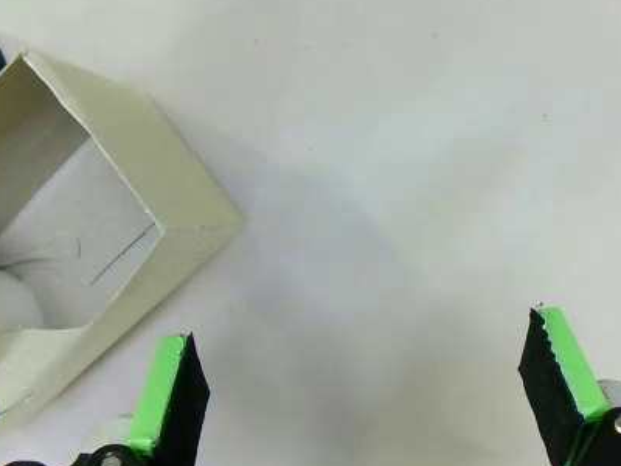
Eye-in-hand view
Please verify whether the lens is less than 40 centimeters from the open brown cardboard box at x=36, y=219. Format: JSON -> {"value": true}
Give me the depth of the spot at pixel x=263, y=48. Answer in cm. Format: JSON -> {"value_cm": 24.8}
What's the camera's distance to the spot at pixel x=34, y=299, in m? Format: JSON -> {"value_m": 0.273}
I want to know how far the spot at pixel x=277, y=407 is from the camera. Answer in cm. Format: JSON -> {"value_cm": 25.0}
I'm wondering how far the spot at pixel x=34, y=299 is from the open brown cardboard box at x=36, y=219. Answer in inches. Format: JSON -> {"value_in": 1.6}
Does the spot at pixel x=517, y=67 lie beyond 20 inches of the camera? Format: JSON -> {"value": false}
